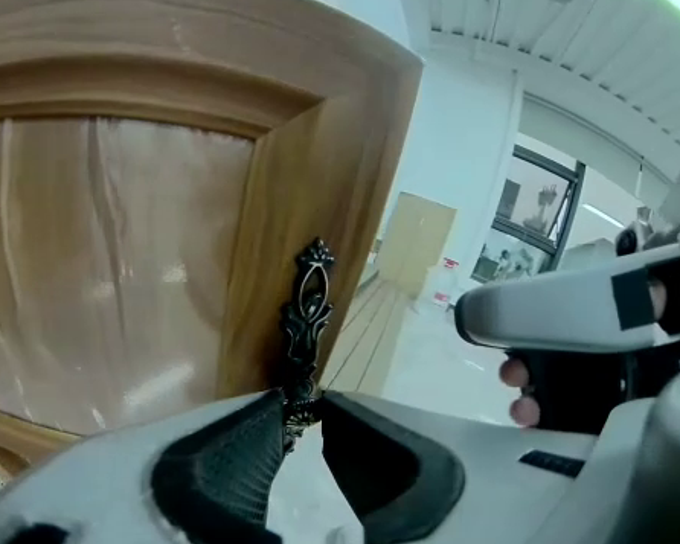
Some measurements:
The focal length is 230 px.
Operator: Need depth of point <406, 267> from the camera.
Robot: 2.43 metres
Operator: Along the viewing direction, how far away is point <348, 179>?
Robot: 0.09 metres
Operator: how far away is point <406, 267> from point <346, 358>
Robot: 1.72 metres
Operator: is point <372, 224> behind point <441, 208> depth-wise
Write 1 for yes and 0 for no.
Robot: 0
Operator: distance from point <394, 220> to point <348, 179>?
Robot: 2.44 metres
